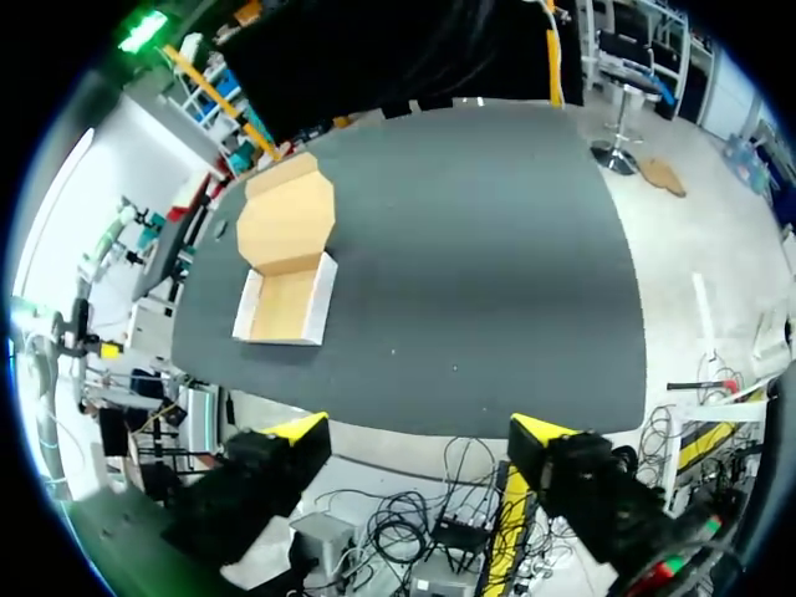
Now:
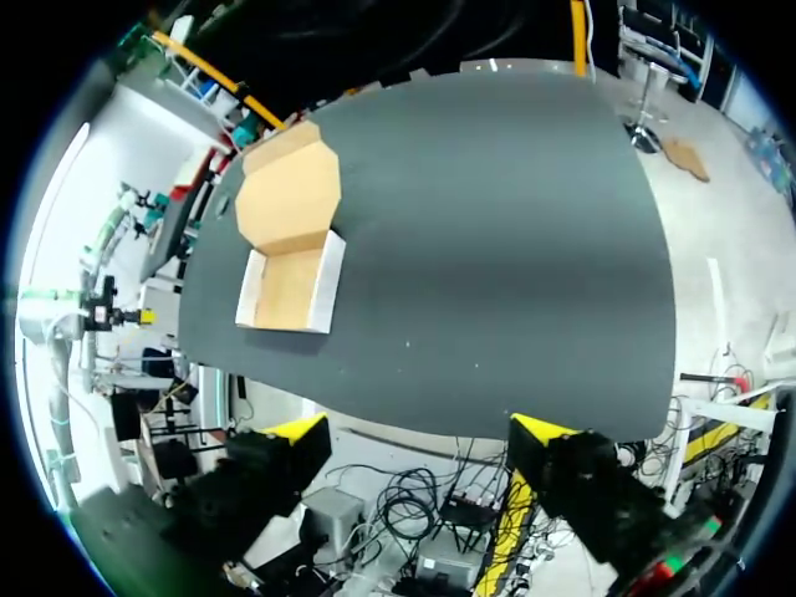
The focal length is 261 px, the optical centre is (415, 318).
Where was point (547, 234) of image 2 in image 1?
[517, 251]
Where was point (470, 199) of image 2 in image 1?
[448, 224]
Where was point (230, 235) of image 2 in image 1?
[229, 255]
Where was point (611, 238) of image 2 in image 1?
[575, 250]
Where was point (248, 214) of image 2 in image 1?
[247, 235]
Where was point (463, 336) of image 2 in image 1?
[442, 343]
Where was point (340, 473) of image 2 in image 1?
[329, 498]
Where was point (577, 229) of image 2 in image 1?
[544, 245]
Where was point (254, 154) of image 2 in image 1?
[254, 181]
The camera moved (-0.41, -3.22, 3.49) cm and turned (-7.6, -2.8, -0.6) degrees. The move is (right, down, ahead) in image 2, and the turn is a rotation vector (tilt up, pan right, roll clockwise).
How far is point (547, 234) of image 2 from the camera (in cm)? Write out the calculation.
In image 1: (517, 251)
Lens distortion: too large to triangulate
Depth by eye ≈ 28.0 cm
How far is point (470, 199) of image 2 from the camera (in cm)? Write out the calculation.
In image 1: (448, 224)
Lens distortion: too large to triangulate
Depth by eye ≈ 32.2 cm
